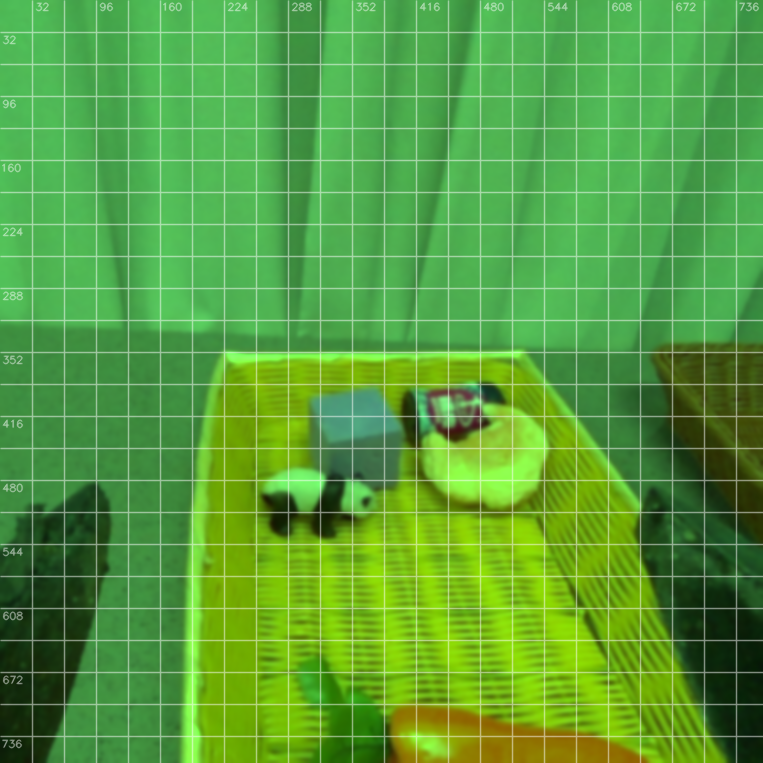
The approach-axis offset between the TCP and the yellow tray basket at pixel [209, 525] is 21.2 centimetres.
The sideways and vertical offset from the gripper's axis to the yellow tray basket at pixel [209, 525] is 7.0 centimetres left and 19.4 centimetres down.
